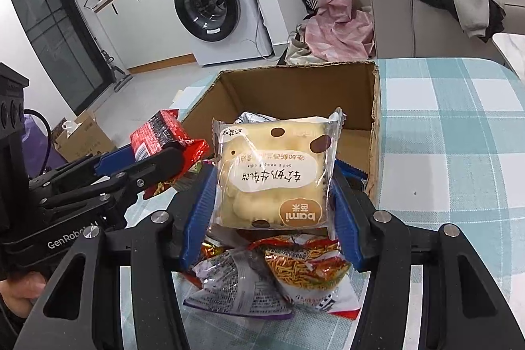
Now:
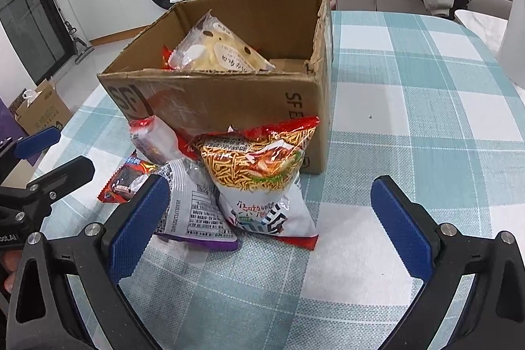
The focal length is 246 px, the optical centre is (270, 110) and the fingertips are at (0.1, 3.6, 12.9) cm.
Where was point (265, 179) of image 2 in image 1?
[321, 282]
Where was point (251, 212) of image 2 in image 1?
[307, 302]
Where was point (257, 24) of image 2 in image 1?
[309, 100]
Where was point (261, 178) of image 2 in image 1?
[318, 282]
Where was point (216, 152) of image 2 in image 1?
[279, 258]
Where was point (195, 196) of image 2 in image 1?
[258, 285]
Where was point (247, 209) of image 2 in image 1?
[304, 300]
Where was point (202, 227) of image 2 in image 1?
[262, 307]
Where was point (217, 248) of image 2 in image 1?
[273, 318]
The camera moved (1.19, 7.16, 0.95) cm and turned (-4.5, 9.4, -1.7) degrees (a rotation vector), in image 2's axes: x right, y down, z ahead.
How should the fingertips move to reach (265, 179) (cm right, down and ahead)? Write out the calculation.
Match in image 1: (321, 282)
Lens distortion: too large to triangulate
Depth ≈ 14.5 cm
Right of the camera = (x − centre x) × depth / focal length = (265 − 270) × 14.5 / 246 = -0.3 cm
Down from the camera = (y − centre y) × depth / focal length = (179 − 110) × 14.5 / 246 = 4.1 cm
Offset = (right, down, depth) − fingertips = (-0.3, 4.1, 14.5) − (0.1, 3.6, 12.9) = (-0.4, 0.5, 1.6) cm
Between the fingers? maybe
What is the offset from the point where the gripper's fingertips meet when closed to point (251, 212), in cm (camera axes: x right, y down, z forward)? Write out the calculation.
Match in image 1: (307, 302)
Lens distortion: too large to triangulate
Depth ≈ 15.0 cm
Right of the camera ≈ -1.2 cm
Down from the camera ≈ 6.7 cm
Offset = (right, down, depth) − fingertips = (-1.2, 6.7, 15.0) − (0.1, 3.6, 12.9) = (-1.3, 3.1, 2.1) cm
Between the fingers? no
